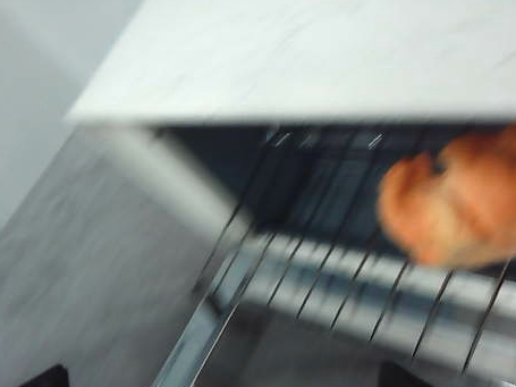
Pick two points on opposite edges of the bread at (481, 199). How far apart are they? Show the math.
Actual size ≈ 5.8 cm
Edge pixels: (469, 134), (493, 261)
Apparent size = √((493 − 469)² + (261 − 134)²) = 129 px
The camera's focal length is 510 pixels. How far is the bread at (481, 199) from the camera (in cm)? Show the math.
Distance from the camera = focal length × actual size / apparent size = 510 × 5.8 / 129 = 22.9 cm
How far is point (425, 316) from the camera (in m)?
0.321
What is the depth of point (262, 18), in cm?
22.6
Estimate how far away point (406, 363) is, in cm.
32.2
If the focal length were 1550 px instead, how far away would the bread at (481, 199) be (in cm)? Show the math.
Distance from the camera = focal length × actual size / apparent size = 1550 × 5.8 / 129 = 69.7 cm
